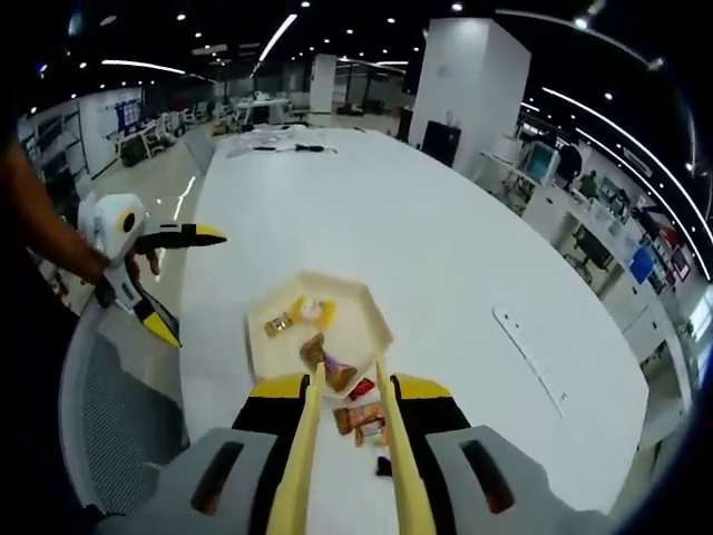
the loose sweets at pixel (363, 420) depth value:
257 millimetres.
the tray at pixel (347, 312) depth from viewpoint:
385 millimetres.
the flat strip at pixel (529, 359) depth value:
346 millimetres.
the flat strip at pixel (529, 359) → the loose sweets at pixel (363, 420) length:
350 millimetres.
